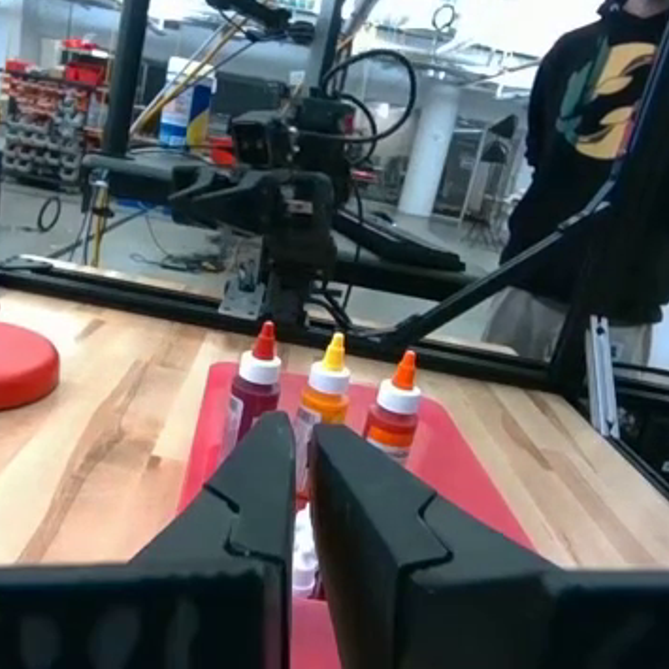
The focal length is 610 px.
sideways move needed to align with the red tray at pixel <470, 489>?
A. left: 6 inches
B. right: 6 inches
B.
Does the white cap at pixel <394, 398> lie on the left-hand or right-hand side of the gripper?
A. left
B. right
B.
What's the approach-axis offset to the red tray from the fingertips?
A. 3 inches
B. 6 inches
C. 12 inches
C.
how far ahead along the gripper direction is the white cap at pixel <394, 398>
A. 7 inches
B. 4 inches
C. 19 inches
D. 11 inches
D.
